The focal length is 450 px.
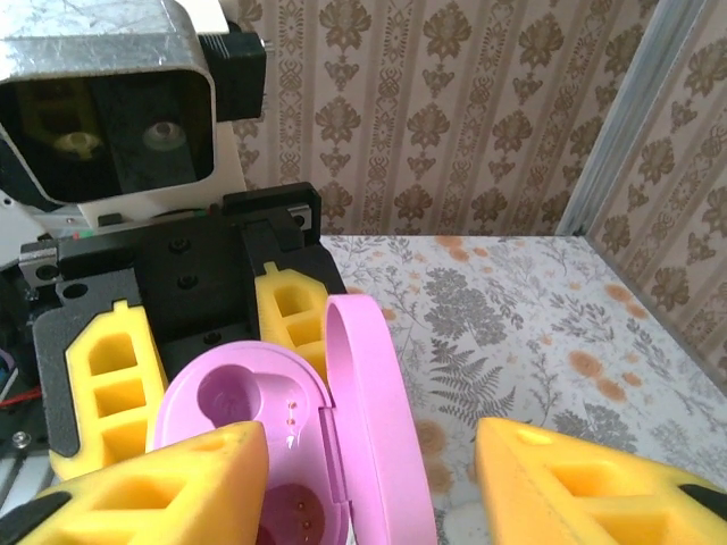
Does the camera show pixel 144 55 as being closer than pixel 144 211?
Yes

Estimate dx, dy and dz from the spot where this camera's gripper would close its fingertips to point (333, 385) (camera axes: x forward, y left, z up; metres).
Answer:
(0.016, 0.009, 0.008)

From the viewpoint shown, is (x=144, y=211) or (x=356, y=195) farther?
(x=356, y=195)

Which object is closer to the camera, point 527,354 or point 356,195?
point 527,354

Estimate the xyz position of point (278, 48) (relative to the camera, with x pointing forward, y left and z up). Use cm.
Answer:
(59.2, 11.8, 30.1)

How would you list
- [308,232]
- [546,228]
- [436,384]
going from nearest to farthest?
[308,232] → [436,384] → [546,228]

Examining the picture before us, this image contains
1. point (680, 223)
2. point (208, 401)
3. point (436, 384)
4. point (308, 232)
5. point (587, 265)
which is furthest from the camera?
point (587, 265)

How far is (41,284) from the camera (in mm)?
130

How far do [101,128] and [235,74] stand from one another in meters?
0.035

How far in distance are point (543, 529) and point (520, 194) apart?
79.6cm

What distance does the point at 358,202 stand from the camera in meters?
0.759

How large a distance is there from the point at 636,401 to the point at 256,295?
0.526 m

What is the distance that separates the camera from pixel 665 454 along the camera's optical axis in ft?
1.496

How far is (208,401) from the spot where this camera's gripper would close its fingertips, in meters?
0.041

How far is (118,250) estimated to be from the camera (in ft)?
0.434

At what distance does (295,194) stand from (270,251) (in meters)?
0.031

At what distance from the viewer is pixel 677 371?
55.0cm

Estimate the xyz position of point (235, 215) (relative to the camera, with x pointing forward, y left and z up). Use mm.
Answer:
(153, 45, 20)

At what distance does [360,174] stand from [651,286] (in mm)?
493

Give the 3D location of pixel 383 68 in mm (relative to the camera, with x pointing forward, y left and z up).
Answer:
(627, -24, 289)

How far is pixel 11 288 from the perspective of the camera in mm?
351

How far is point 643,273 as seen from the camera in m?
0.706

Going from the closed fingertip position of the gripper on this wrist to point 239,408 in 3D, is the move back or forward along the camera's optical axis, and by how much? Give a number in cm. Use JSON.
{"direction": "forward", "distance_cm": 1.9}

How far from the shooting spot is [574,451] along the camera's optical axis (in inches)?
2.90

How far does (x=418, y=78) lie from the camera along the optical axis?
64.3cm

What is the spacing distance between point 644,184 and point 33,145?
805 millimetres

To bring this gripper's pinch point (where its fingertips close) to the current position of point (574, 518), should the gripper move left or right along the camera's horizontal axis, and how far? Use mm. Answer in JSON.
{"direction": "right", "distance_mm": 25}
